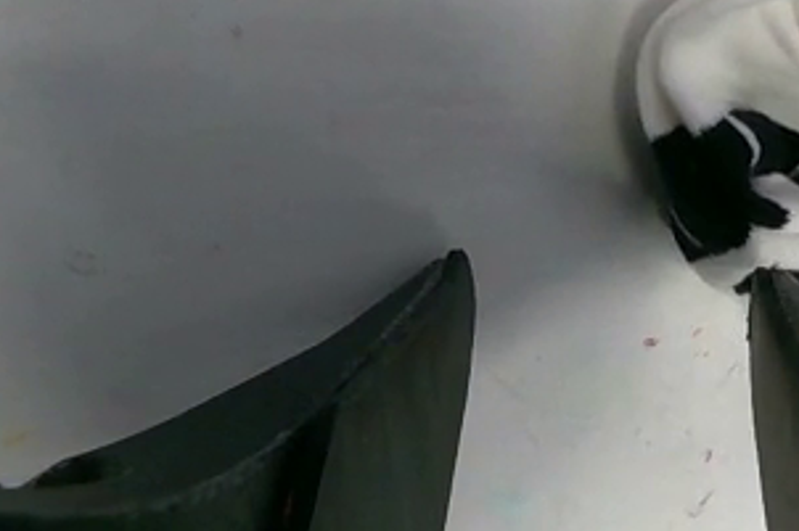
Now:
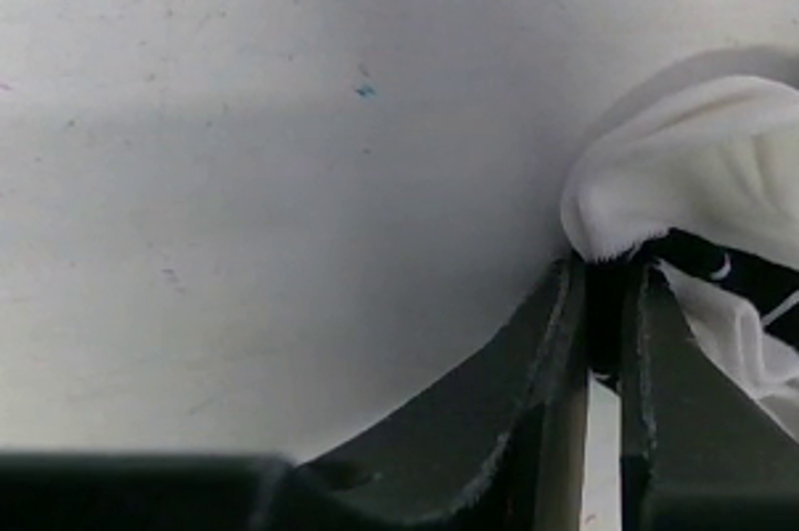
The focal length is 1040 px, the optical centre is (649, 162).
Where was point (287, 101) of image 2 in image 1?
out of view
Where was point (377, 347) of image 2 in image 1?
[573, 109]
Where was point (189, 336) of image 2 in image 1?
[437, 69]
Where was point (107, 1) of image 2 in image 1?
out of view
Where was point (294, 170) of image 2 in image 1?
out of view
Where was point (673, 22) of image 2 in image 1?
out of view
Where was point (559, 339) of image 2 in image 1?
on the gripper
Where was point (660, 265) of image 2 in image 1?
moved
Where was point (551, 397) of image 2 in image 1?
on the gripper
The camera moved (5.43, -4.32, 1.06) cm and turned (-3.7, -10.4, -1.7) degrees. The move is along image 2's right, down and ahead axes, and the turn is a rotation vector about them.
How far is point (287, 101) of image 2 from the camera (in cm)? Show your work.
Same point in image 1: out of view, so can't triangulate
Depth by eye ≈ 11.8 cm
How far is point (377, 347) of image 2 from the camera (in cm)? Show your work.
Same point in image 1: (573, 109)
Lens distortion: small
Without the rotation = (573, 109) rotated by (3.7, 10.4, 1.7) degrees = (765, 41)
Parallax in x = 765 − 377 = 388 px
Pixels from centre = 765 − 649 = 116 px
Depth = (focal length × move right − pixels from centre × move ahead) ÷ parallax = (1040 × 5.43 − 116 × 1.06) ÷ 388 = (5647.2 − 122.96) ÷ 388 = 5524.24 ÷ 388 = 14.2 cm
